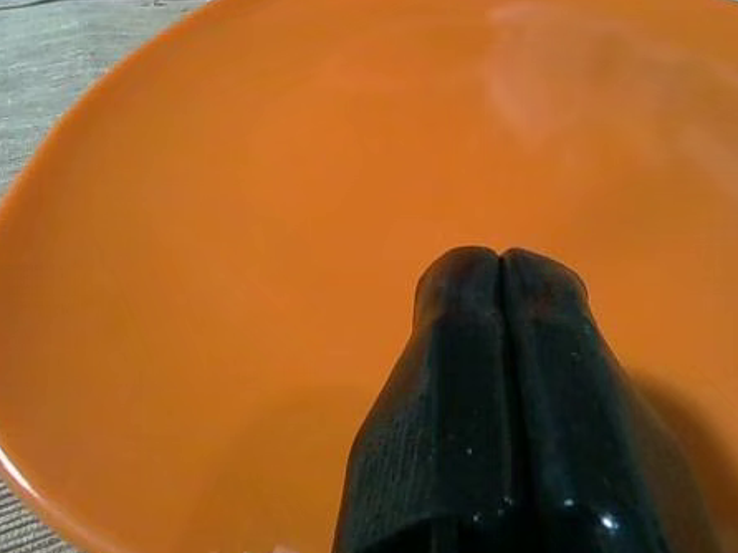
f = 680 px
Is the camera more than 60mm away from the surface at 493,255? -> Yes.
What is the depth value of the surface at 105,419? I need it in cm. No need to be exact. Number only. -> 11
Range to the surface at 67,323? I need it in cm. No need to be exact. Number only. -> 13
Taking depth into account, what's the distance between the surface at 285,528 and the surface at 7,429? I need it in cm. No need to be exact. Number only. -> 5
